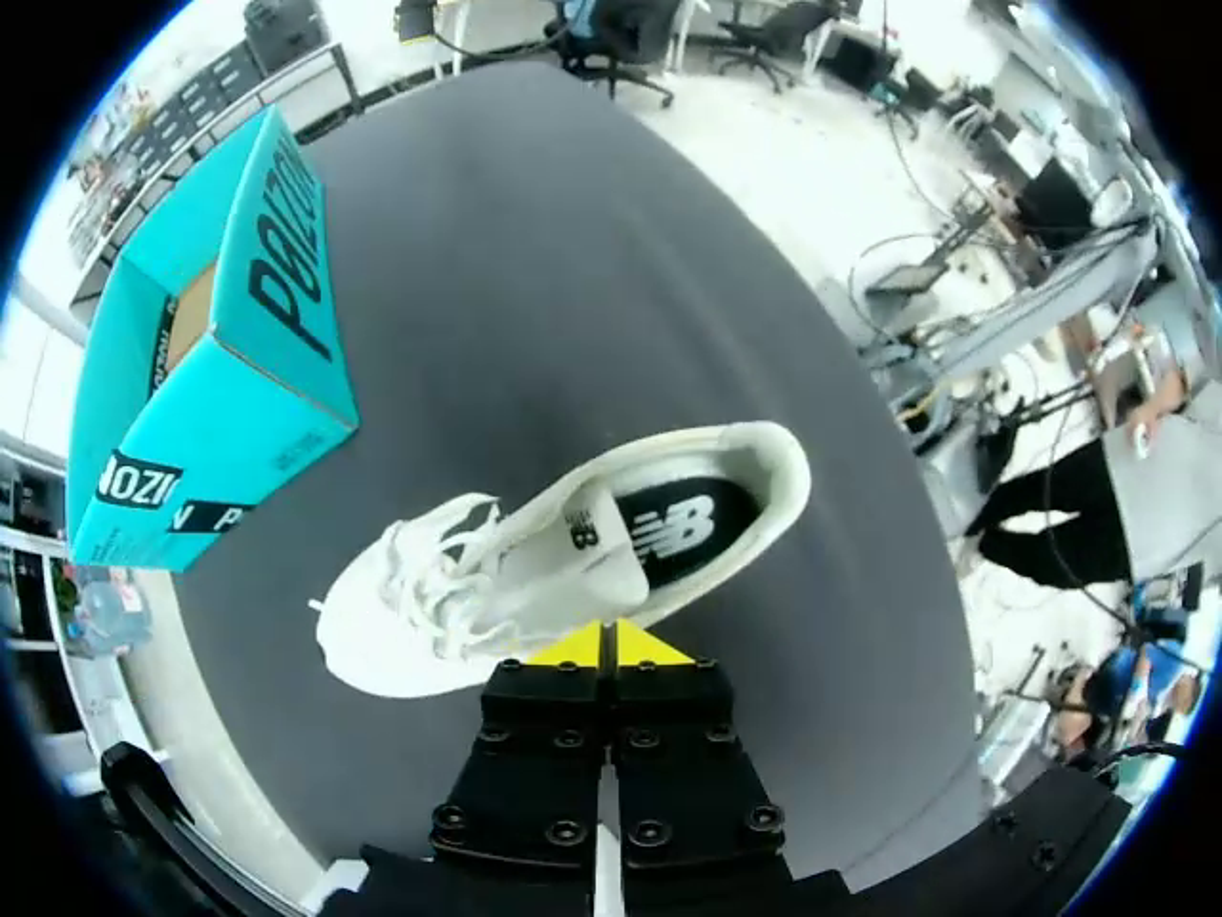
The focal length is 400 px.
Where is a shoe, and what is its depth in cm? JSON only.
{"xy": [464, 587], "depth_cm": 15.6}
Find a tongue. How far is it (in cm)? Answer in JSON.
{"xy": [575, 574], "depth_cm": 15.1}
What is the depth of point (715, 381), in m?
0.282
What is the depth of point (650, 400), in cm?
27.5
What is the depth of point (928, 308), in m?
0.861
